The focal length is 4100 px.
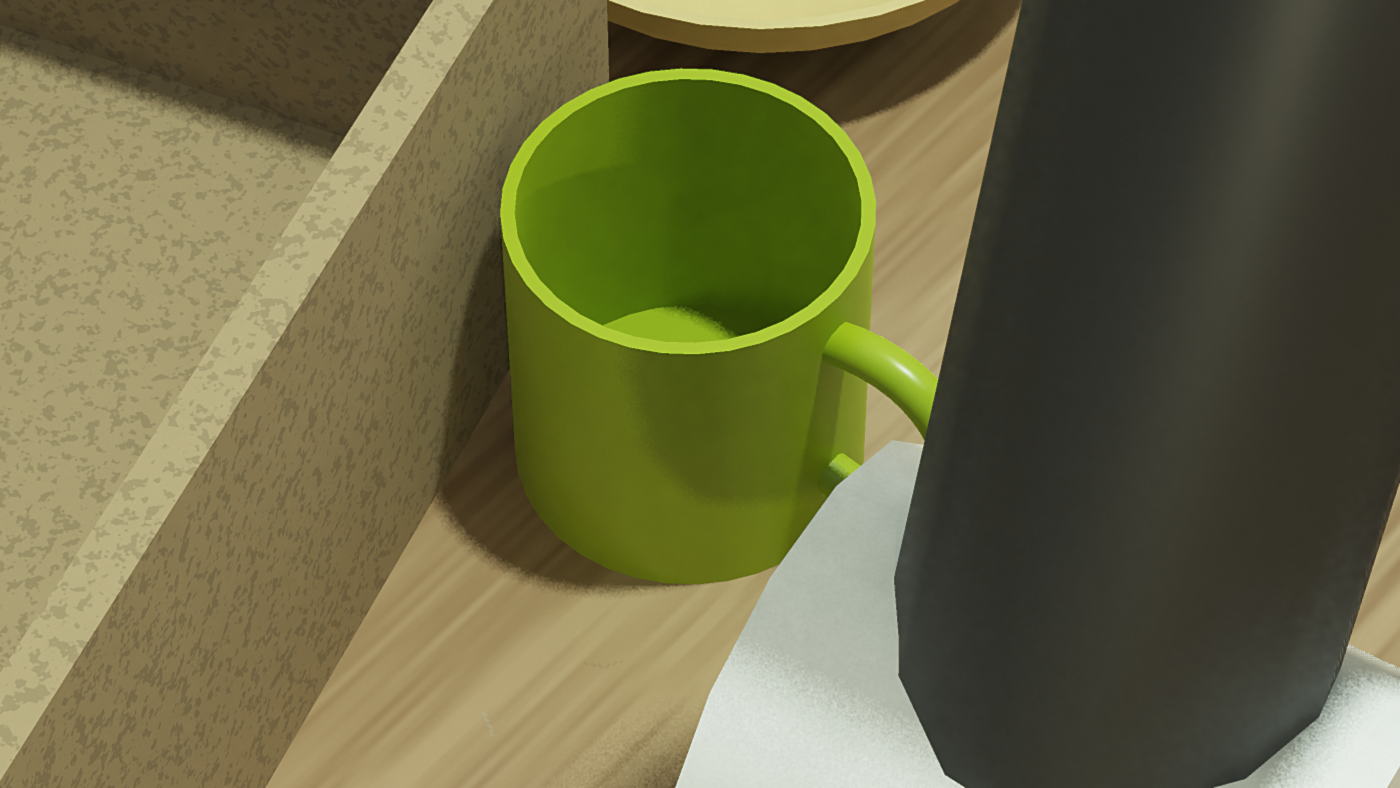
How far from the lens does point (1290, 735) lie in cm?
66.1

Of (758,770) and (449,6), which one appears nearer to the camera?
(758,770)

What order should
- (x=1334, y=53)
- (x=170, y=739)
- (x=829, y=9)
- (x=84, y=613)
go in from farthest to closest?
(x=829, y=9) → (x=170, y=739) → (x=84, y=613) → (x=1334, y=53)

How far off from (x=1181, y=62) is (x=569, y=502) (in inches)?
13.62

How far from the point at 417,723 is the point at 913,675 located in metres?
0.236

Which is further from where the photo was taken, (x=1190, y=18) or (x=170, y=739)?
(x=170, y=739)

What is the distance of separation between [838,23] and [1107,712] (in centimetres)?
34.0

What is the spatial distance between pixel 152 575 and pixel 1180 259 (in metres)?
0.255

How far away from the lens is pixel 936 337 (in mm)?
949

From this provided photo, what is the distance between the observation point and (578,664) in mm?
893

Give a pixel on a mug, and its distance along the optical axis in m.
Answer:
(692, 260), 0.937 m

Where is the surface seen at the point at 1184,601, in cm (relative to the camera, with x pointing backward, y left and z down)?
(-62.8, -7.4, 3.2)

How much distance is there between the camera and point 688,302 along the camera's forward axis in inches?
37.34

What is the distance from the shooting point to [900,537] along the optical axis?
687 mm

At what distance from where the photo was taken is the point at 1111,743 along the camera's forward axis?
2.125ft

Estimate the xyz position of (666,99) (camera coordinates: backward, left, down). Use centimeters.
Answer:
(-89.3, 0.7, -6.4)

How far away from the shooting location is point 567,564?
90.9 cm

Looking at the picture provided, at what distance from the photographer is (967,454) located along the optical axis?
0.639 meters
